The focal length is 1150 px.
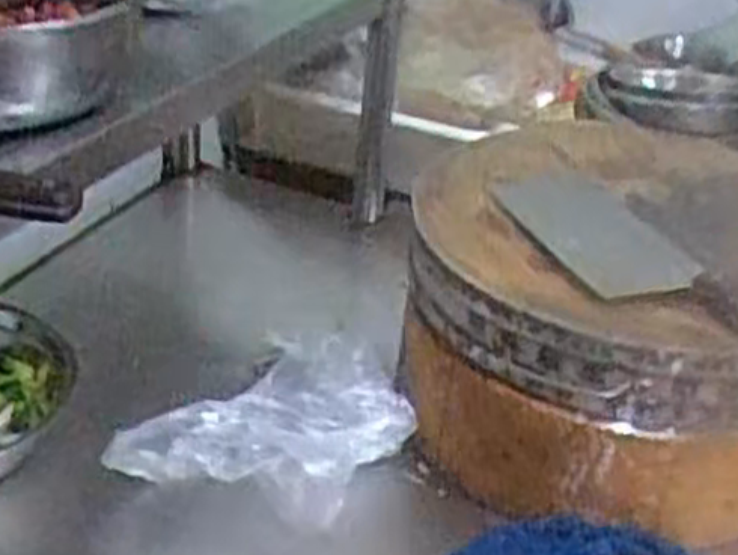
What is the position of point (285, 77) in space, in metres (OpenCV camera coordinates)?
(-0.112, -0.266, 1.560)

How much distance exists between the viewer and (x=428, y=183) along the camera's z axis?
1113mm

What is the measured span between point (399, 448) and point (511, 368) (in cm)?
14.3

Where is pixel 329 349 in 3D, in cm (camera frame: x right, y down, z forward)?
(-3.6, 6.4, 103.1)

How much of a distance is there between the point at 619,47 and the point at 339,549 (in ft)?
5.930

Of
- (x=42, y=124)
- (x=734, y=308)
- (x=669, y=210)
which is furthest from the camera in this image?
(x=669, y=210)

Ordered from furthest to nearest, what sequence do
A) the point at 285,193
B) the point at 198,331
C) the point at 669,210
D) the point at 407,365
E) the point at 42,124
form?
1. the point at 285,193
2. the point at 198,331
3. the point at 669,210
4. the point at 407,365
5. the point at 42,124

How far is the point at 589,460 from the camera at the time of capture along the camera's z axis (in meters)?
0.931

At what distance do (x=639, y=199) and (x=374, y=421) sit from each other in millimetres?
349

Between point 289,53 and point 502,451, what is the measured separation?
2.419ft

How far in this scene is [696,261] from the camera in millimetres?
1161

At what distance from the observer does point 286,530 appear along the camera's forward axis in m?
0.916

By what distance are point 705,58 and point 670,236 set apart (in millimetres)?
1487

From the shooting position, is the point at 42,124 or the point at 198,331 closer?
the point at 42,124

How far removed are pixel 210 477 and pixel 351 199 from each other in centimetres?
121.1

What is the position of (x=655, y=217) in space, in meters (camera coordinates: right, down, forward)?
(0.283, -0.059, 1.132)

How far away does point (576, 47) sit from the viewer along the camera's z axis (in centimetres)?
249.1

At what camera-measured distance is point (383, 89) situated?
1.877 metres

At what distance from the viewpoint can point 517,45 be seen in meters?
1.926

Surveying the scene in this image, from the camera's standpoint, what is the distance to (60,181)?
0.816m

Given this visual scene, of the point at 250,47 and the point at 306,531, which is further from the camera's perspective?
the point at 250,47

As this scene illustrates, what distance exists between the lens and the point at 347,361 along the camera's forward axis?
3.360ft
